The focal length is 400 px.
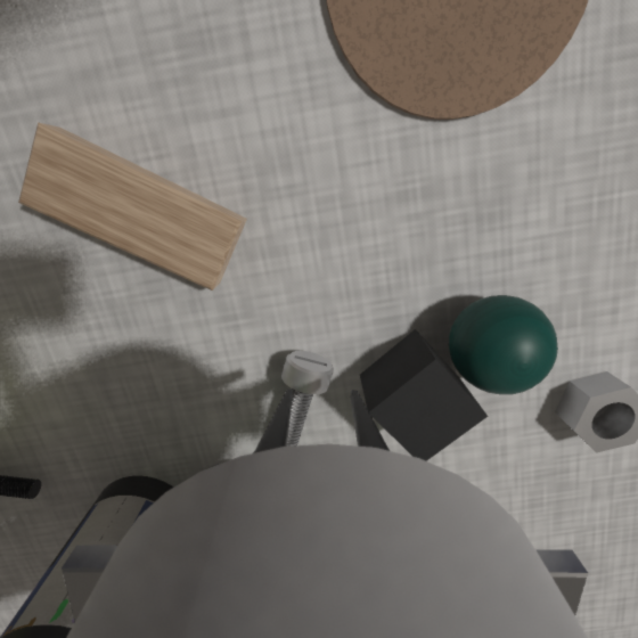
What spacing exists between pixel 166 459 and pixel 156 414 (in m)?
0.028

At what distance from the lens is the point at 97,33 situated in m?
0.156

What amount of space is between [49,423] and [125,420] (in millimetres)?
40

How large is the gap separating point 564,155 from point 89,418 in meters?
0.257

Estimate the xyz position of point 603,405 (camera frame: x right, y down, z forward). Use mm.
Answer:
(133, 40, 189)

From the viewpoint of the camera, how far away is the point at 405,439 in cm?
17.3

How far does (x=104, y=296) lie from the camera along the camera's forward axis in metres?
0.189

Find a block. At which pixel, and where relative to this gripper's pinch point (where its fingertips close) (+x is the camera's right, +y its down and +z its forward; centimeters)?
(129, 206), offset (-7.7, -7.4, 0.2)

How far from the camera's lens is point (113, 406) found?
208 millimetres

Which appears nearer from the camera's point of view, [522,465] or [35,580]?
[522,465]

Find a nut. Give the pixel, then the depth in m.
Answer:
[608, 423], 0.204 m

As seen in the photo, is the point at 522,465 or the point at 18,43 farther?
the point at 522,465

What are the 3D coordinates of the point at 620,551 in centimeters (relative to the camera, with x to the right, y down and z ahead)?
(18.0, 13.9, 24.0)

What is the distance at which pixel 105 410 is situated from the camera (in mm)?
209

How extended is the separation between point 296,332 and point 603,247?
145mm

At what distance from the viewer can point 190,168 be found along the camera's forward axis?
0.172 m

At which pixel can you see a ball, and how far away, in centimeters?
(502, 344), 15.5 centimeters

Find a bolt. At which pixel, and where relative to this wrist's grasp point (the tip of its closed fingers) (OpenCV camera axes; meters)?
(305,381), offset (-0.007, -0.002, 0.020)

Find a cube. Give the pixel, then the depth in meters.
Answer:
[419, 398], 0.167 meters

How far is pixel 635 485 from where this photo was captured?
0.738ft

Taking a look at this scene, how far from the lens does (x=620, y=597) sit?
0.252m

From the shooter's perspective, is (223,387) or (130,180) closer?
(130,180)
